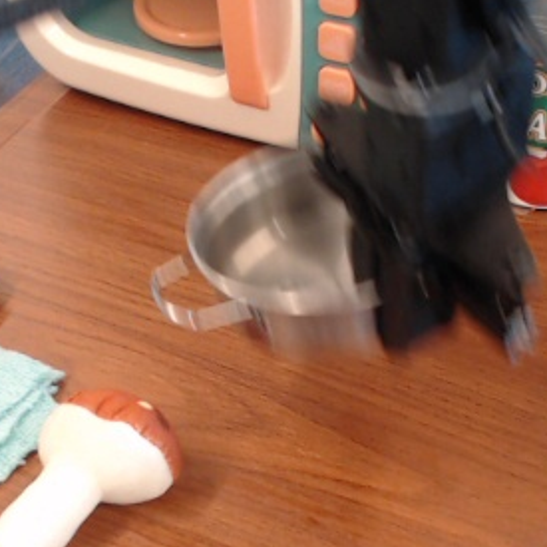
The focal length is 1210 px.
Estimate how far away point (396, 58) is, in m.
0.328
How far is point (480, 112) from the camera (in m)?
0.345
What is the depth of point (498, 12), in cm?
31.2
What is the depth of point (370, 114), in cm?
35.4
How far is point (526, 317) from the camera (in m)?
0.364
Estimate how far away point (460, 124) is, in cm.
34.3
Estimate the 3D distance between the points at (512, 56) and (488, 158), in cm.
3.2
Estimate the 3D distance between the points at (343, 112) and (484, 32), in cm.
8.7
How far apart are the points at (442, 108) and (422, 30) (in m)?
0.022
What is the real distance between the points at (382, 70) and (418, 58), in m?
0.014
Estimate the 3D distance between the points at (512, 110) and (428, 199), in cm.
3.5
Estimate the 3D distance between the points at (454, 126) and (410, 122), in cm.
1.4
